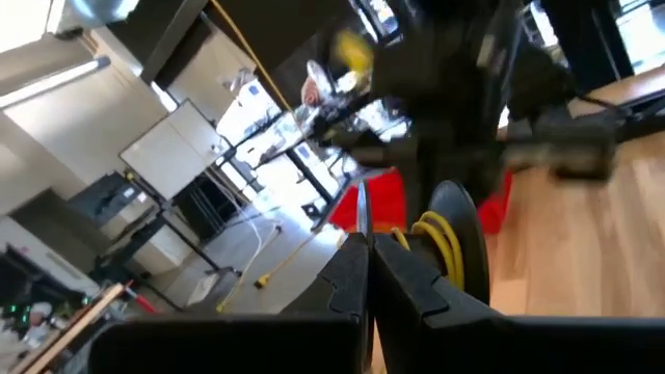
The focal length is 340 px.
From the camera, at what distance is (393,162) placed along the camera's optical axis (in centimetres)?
25.0

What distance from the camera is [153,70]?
13.749 ft

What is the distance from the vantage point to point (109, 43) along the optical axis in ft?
13.299

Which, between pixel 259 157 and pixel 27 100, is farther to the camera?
pixel 27 100

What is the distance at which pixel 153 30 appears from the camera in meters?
3.941

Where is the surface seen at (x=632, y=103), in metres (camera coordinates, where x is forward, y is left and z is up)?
(0.503, -0.448, 0.132)

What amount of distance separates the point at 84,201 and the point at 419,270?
3391mm

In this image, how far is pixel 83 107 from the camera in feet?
12.854

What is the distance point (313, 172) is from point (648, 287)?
304.0 centimetres

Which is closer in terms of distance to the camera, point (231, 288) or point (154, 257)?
point (231, 288)

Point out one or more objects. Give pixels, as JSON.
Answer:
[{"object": "thin strand", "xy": [362, 212]}]

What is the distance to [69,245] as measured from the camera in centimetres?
379.8

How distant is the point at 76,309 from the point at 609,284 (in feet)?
10.953

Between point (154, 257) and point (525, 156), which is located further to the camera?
point (154, 257)

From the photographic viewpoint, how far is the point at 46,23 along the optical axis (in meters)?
3.208

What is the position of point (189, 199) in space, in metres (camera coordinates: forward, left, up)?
(4.483, 1.952, -0.128)

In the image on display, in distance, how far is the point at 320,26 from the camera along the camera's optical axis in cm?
346.1

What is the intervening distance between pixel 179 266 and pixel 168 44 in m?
2.783
